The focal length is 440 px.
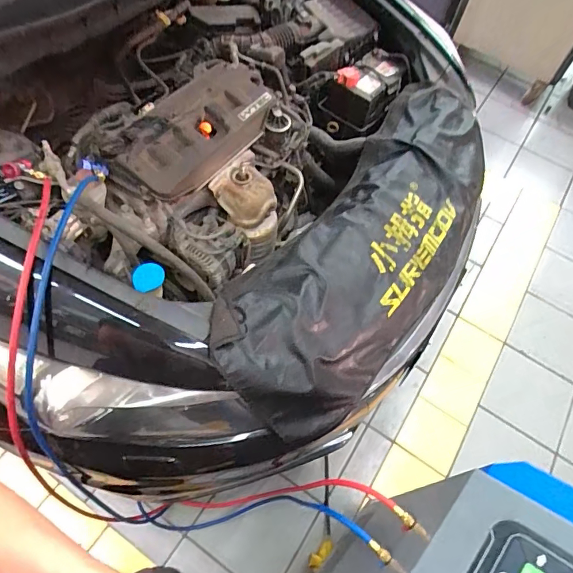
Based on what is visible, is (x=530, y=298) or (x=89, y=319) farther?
(x=530, y=298)

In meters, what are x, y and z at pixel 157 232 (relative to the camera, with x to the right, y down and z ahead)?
(-0.307, -0.128, 1.051)

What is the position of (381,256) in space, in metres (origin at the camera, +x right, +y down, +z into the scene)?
(0.210, -0.066, 0.984)

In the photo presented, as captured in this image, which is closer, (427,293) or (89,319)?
(89,319)

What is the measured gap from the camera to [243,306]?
2.807ft

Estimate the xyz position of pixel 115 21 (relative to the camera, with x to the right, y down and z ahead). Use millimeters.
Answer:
(-468, -727, 1214)

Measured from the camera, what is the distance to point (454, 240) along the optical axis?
1091 mm

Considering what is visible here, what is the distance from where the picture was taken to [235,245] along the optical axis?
1.071 meters

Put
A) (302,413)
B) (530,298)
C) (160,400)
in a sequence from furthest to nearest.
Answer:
(530,298), (302,413), (160,400)

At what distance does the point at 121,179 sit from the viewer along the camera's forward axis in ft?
3.283

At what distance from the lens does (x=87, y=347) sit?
2.865 ft

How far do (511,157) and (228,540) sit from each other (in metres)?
2.303

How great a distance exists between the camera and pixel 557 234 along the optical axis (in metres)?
2.179

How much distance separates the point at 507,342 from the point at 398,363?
3.168 ft

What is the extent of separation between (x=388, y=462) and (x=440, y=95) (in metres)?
1.198

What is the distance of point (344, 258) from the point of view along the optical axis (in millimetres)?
958

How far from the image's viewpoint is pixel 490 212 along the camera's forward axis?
2151mm

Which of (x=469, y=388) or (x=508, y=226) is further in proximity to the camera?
(x=508, y=226)

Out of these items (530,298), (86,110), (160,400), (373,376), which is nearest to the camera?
(160,400)

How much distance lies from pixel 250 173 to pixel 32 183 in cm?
49.0

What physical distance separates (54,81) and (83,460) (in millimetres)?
955

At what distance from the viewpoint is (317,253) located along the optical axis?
0.952m

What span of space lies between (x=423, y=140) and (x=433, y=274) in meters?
0.394
